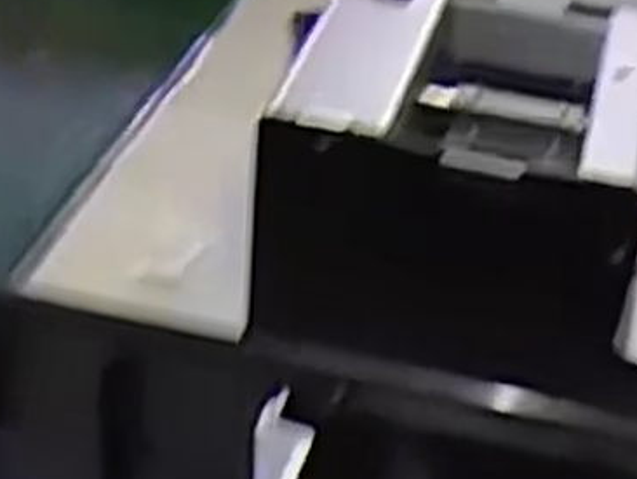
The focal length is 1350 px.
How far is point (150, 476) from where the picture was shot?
0.362 meters

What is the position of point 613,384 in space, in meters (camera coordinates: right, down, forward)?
(0.097, 0.047, 0.439)

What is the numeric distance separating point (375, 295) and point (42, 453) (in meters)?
0.126

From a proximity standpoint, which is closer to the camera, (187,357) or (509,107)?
(187,357)

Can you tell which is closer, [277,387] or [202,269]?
[277,387]

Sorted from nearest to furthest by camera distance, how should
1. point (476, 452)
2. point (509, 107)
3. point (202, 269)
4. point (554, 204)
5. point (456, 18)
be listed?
point (476, 452), point (554, 204), point (509, 107), point (456, 18), point (202, 269)

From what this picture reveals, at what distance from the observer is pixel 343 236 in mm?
441

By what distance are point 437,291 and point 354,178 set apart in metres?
0.049

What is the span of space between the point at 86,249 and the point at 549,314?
23.4cm

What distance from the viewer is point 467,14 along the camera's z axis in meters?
0.515

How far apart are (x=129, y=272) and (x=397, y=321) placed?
0.177 m

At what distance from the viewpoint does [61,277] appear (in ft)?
1.925

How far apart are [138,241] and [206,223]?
0.100 feet

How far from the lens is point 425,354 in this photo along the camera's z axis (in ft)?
1.491

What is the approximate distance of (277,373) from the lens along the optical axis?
0.341 meters

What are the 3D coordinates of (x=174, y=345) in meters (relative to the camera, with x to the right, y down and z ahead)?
(-0.037, 0.027, 0.345)

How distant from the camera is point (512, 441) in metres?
0.322

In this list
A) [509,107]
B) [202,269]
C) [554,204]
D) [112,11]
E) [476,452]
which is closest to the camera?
[476,452]

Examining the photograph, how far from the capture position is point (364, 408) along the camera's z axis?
329 mm

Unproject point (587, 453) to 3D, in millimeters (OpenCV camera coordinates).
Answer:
(64, 51, 319)

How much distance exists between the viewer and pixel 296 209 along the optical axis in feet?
1.438

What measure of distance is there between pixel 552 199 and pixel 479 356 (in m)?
0.065

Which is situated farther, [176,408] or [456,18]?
[456,18]
